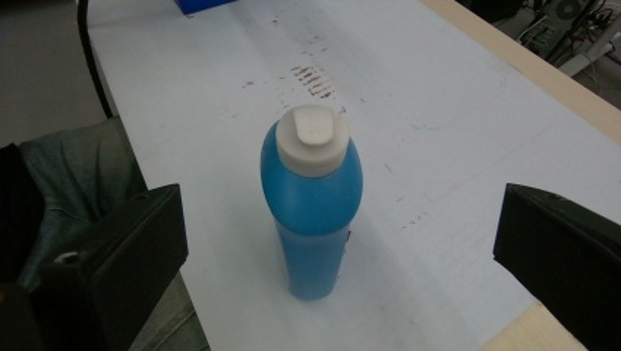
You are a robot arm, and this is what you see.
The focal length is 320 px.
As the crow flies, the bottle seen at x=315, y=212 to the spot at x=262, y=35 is forty-one centimetres.
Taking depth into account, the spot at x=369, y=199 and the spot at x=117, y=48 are forty-two centimetres apart.
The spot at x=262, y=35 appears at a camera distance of forty-eight centimetres.
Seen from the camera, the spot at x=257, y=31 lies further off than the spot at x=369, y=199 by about fifteen centimetres.
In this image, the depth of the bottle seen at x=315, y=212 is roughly fifteen centimetres.
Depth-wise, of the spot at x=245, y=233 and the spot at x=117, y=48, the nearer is the spot at x=245, y=233.
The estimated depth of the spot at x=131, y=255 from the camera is seven centimetres.
